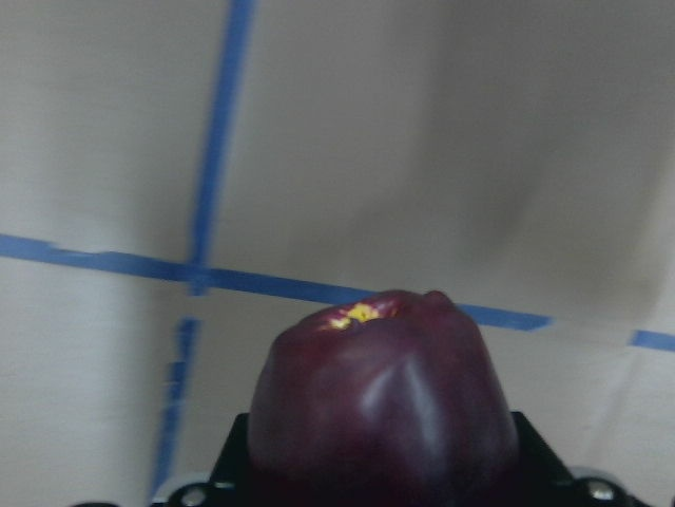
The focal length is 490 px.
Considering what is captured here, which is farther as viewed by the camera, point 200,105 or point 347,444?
point 200,105

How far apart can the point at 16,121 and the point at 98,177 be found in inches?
1.50

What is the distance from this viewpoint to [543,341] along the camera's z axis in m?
0.265

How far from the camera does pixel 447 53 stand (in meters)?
0.216

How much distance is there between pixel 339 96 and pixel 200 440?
187 mm

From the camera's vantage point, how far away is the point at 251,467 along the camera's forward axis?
0.136 meters

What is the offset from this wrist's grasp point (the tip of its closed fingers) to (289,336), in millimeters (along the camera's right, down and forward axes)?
(-30, -29, 12)

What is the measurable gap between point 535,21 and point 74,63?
197 millimetres

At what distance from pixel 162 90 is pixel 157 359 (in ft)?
0.416

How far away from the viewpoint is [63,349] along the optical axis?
234 mm

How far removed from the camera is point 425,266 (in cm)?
24.4

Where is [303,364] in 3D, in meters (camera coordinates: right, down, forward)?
(-0.012, 0.035, 0.158)

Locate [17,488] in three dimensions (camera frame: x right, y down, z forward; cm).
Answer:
(-16.7, 12.1, 25.2)

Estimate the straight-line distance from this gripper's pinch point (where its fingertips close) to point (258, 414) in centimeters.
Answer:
4.0

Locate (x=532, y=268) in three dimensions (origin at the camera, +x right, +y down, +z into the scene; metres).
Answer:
(0.099, 0.007, 0.252)

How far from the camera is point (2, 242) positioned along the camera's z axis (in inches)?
8.50

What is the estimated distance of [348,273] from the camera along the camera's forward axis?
24.0 centimetres

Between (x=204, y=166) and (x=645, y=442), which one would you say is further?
(x=645, y=442)

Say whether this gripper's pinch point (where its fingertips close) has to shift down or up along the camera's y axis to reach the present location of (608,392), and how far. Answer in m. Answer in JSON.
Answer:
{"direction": "down", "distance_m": 0.021}

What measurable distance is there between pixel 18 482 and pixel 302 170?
8.54 inches

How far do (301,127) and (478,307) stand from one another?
0.128m

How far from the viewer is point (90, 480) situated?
25.5 centimetres

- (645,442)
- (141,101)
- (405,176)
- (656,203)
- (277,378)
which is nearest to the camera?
(277,378)

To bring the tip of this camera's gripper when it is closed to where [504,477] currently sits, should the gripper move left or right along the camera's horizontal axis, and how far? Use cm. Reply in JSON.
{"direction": "right", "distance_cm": 3.3}

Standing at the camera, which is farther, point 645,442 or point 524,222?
point 645,442

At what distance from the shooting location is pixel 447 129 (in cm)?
22.6

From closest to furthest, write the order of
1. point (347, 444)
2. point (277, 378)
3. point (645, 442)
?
point (347, 444) < point (277, 378) < point (645, 442)
